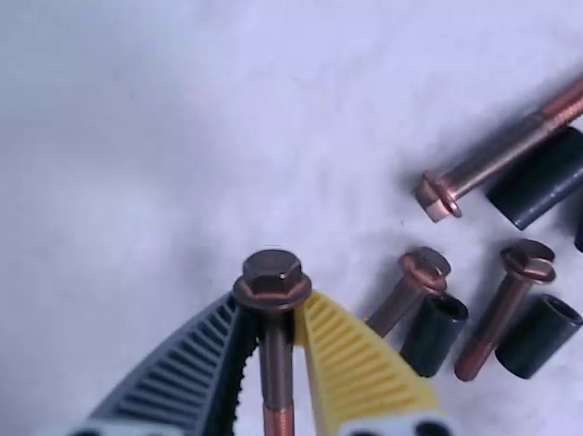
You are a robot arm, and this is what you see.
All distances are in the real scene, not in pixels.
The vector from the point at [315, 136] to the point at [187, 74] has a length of 4.8 cm.
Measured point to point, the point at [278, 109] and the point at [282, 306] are 7.0 cm apart.
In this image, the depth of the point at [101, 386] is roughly 21.4 cm.
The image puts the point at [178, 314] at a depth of 19.0 cm.
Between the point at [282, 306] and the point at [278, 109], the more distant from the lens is the point at [278, 109].
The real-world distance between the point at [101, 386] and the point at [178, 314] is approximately 6.6 cm.
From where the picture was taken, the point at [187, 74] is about 13.8 cm away.
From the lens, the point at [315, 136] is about 14.7 cm away.
